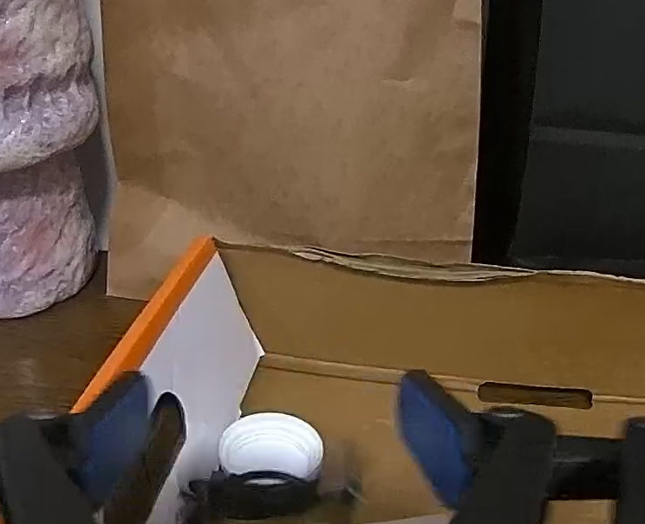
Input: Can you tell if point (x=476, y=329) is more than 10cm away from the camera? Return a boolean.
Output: True
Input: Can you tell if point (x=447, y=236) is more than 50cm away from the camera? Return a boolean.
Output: False
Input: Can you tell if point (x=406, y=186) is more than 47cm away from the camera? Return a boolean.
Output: False
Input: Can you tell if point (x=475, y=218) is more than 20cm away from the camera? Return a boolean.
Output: True
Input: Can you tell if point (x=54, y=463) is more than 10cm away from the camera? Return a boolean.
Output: False
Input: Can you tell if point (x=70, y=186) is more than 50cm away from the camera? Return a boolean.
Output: False
